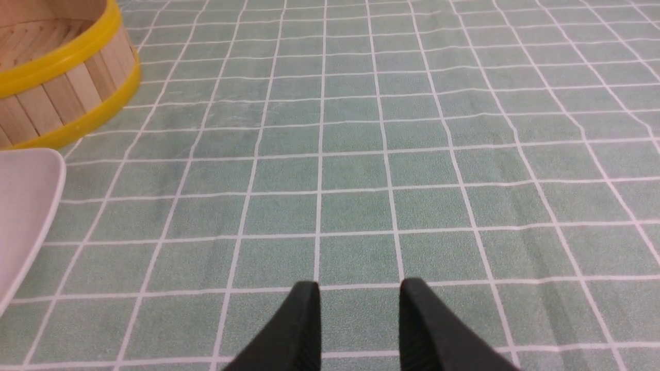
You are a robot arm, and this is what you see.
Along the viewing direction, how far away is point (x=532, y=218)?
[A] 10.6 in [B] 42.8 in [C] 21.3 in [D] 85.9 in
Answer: [A]
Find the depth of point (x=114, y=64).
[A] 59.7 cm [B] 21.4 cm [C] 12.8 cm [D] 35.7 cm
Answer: [D]
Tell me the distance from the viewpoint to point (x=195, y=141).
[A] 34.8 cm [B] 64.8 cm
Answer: [A]
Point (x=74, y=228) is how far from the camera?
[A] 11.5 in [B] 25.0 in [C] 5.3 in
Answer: [A]
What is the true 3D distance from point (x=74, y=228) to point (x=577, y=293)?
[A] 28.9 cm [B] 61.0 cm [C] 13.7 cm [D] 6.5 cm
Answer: [A]
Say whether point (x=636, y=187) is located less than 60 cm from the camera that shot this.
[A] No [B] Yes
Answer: [B]
